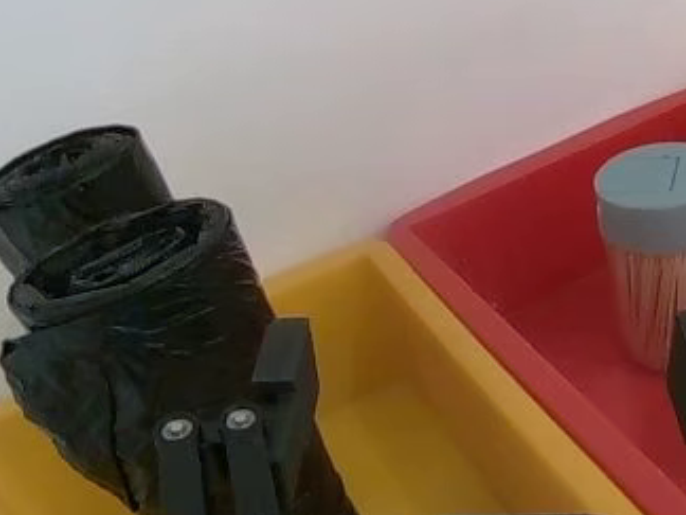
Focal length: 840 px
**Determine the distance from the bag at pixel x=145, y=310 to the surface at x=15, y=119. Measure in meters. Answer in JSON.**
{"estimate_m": 0.159}

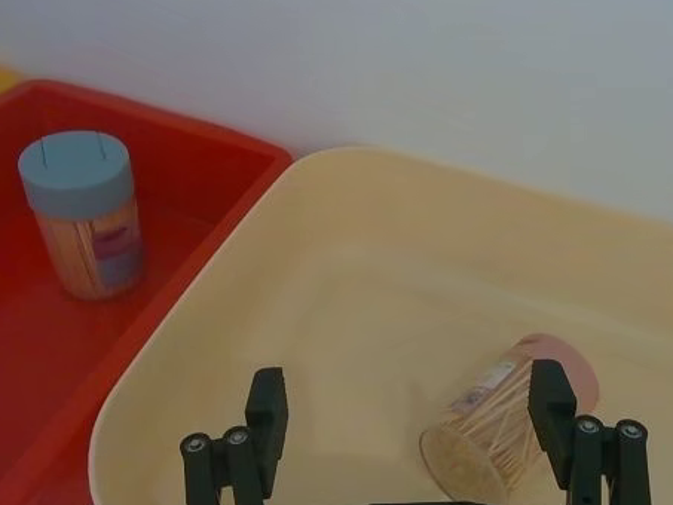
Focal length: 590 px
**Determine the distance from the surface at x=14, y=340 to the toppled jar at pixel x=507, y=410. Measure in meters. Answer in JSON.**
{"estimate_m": 0.238}

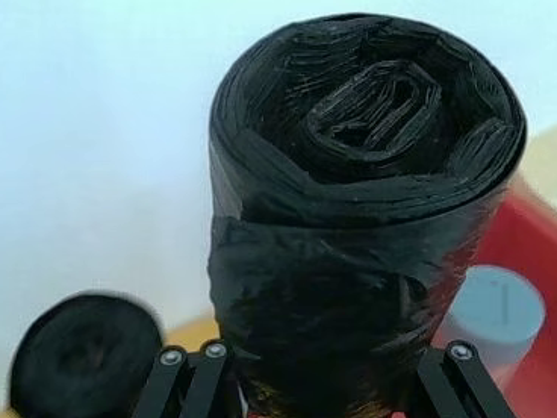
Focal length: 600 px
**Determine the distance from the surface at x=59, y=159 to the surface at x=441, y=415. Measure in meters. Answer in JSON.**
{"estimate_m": 0.156}

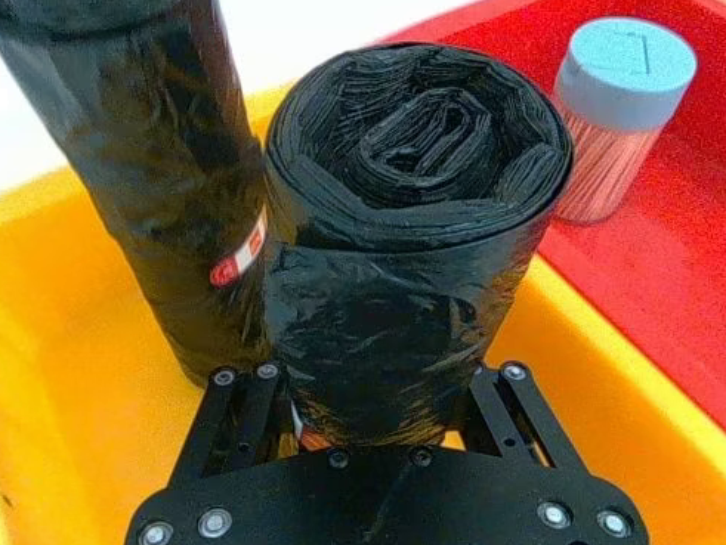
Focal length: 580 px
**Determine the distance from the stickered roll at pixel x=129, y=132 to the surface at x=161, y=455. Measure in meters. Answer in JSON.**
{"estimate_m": 0.146}

